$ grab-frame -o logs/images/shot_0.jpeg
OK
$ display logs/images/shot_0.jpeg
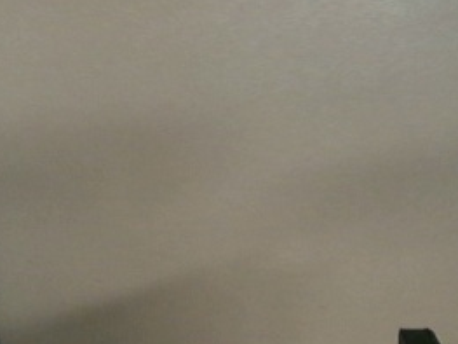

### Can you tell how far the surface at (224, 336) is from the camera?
11.7 inches.

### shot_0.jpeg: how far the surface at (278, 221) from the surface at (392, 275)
2.2 inches.

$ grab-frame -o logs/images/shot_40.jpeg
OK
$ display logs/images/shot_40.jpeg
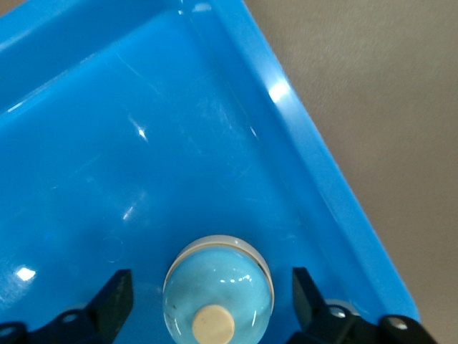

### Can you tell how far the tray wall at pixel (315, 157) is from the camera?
5.4 inches.

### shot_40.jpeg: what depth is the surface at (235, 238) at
6.5 inches.

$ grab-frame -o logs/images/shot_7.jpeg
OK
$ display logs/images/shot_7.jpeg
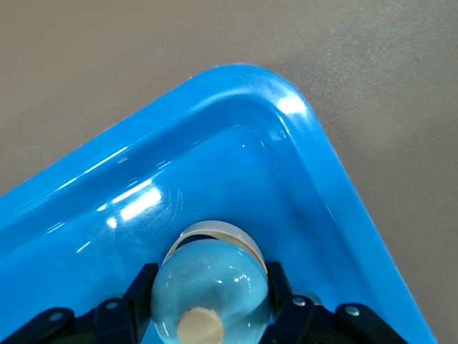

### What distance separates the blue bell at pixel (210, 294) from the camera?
4.6 inches.

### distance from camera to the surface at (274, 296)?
4.9 inches.

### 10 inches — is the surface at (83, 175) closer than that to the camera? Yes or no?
Yes.

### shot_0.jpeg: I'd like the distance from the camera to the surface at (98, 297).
11.5 inches.

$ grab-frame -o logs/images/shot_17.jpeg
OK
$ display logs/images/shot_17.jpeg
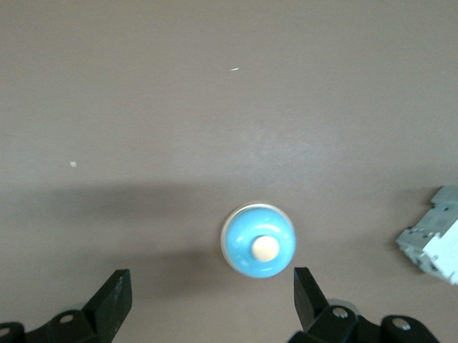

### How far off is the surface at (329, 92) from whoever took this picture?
10.2 inches.

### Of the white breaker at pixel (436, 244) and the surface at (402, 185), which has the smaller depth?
The white breaker at pixel (436, 244).

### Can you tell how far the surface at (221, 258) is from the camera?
9.8 inches.

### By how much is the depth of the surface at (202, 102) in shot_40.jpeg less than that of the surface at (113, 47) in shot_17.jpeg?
3.1 inches.

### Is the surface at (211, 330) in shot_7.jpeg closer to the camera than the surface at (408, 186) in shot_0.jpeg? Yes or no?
Yes.

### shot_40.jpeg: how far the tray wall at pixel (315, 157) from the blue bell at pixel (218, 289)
3.2 inches.

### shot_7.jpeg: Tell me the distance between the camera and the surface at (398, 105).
5.7 inches.

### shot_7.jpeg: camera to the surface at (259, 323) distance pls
4.8 inches.

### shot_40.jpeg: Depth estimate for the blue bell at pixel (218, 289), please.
5.3 inches.

